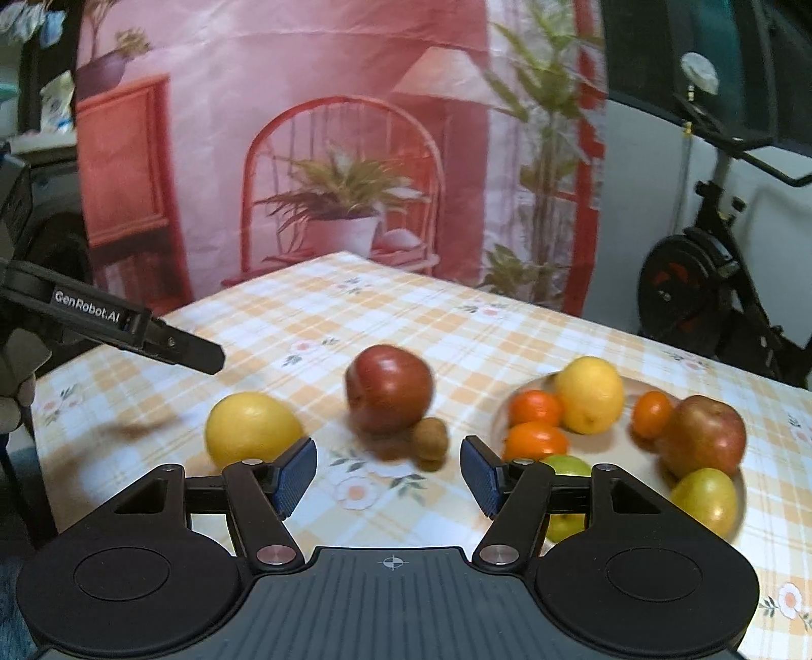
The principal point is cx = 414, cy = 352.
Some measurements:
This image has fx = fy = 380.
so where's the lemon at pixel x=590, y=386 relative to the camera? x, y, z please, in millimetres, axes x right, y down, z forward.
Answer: (135, 21, 228)
